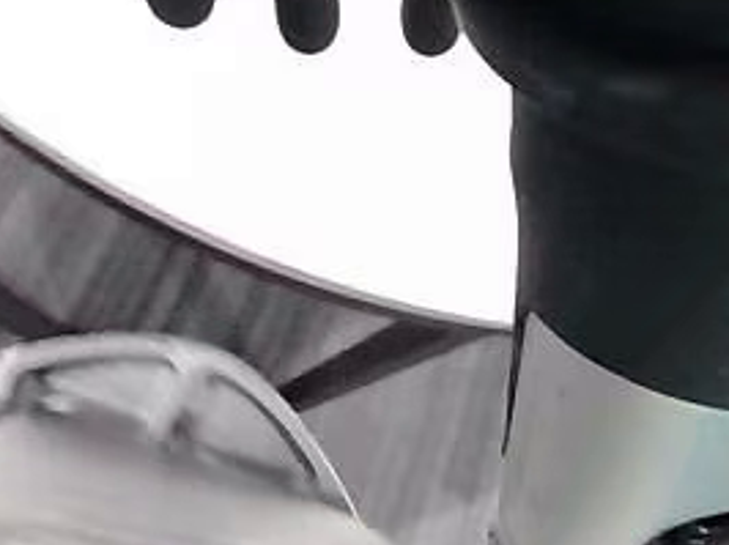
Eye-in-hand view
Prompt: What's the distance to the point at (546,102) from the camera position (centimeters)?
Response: 6.5 cm

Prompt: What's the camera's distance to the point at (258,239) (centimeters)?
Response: 26.8 cm

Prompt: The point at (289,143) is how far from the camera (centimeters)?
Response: 29.0 cm

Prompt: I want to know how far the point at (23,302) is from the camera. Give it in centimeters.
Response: 59.6 cm

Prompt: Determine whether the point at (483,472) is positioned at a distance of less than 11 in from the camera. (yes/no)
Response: No

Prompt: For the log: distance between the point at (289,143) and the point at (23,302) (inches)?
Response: 14.9 in

